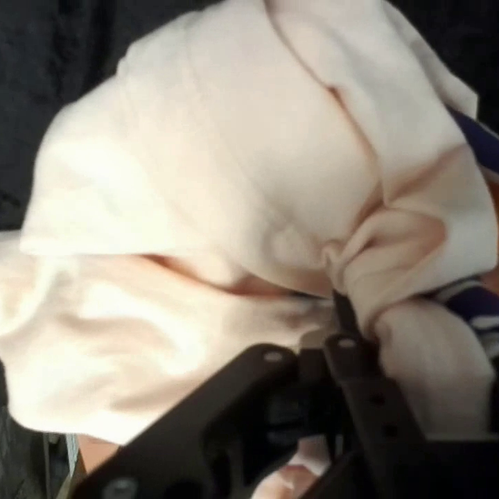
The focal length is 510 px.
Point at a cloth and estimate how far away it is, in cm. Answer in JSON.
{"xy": [261, 170], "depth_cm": 13.1}
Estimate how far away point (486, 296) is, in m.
0.12
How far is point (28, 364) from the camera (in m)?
0.18
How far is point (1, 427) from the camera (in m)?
1.22
